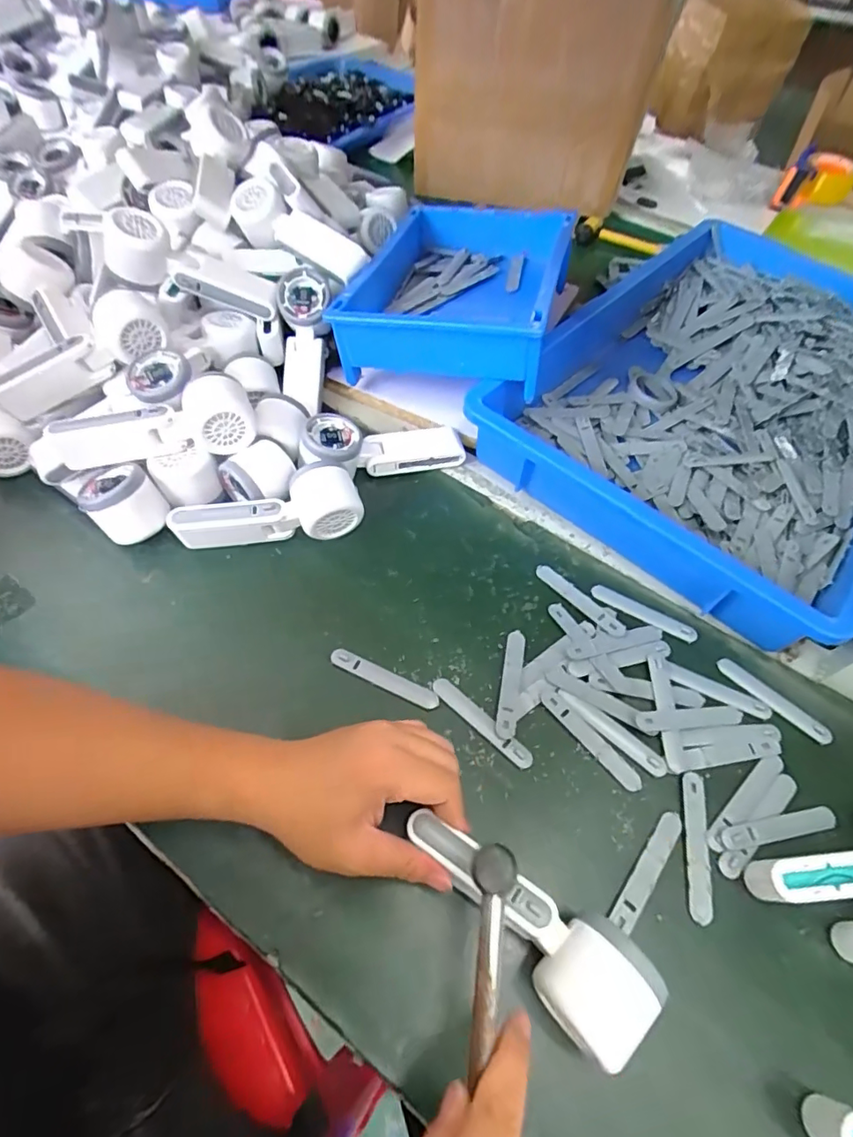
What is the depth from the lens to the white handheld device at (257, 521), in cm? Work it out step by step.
Edge pixels: (183, 545), (358, 489)
Physical size across the view ≈ 17.1 cm
Size in the image = √((358 - 183)² + (545 - 489)²) = 184 px
Focal length ≈ 530 px
Distance = focal length × physical size / size in the image = 530 × 17.1 / 184 = 49.3 cm
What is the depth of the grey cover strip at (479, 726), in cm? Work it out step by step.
Edge pixels: (434, 681), (531, 766)
Physical size across the view ≈ 10.2 cm
Size in the image = √((531 - 434)² + (766 - 681)²) = 129 px
Distance = focal length × physical size / size in the image = 530 × 10.2 / 129 = 41.9 cm
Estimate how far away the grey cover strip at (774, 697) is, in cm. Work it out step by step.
Edge pixels: (717, 661), (832, 742)
Physical size across the view ≈ 11.5 cm
Size in the image = √((832 - 717)² + (742 - 661)²) = 141 px
Distance = focal length × physical size / size in the image = 530 × 11.5 / 141 = 43.2 cm
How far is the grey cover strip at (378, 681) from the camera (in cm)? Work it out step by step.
Edge pixels: (330, 655), (439, 705)
Physical size across the view ≈ 9.9 cm
Size in the image = √((439 - 330)² + (705 - 655)²) = 120 px
Distance = focal length × physical size / size in the image = 530 × 9.9 / 120 = 43.7 cm
